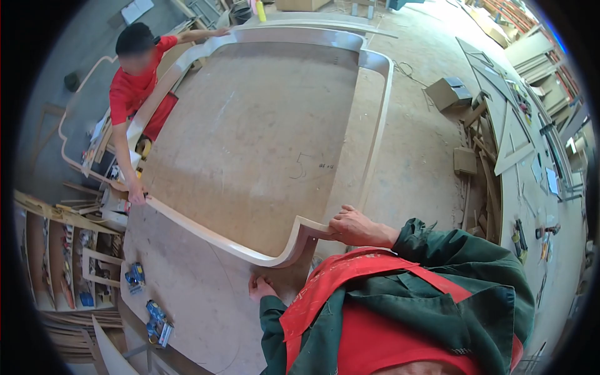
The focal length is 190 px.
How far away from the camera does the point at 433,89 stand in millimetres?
1663

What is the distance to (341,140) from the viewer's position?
2.376 ft

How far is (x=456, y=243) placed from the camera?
0.945ft

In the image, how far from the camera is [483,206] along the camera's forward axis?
4.186ft

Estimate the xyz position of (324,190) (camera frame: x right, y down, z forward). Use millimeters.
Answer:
(62, -17, 676)

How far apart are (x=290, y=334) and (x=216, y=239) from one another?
386 mm

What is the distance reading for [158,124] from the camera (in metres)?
0.897

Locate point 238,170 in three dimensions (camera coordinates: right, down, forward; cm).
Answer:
(-26.5, -9.5, 71.4)

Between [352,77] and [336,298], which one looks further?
[352,77]

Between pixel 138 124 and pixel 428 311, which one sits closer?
pixel 428 311

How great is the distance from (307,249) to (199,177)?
20.80 inches

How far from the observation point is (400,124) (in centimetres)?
163.3

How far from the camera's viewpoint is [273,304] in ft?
1.618

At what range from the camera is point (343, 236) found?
0.473 m

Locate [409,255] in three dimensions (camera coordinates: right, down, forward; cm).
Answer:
(22.4, 13.3, 36.5)

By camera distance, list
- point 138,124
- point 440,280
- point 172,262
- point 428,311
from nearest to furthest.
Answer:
point 428,311 → point 440,280 → point 172,262 → point 138,124

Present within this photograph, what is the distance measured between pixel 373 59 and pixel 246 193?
2.831 ft

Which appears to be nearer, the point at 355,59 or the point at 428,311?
the point at 428,311

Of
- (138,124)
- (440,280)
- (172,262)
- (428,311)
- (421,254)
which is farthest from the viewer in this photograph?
(138,124)

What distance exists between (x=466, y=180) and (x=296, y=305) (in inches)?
75.59

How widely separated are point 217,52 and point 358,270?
1507 millimetres

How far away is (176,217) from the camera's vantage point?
569 millimetres

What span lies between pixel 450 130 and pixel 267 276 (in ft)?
7.230
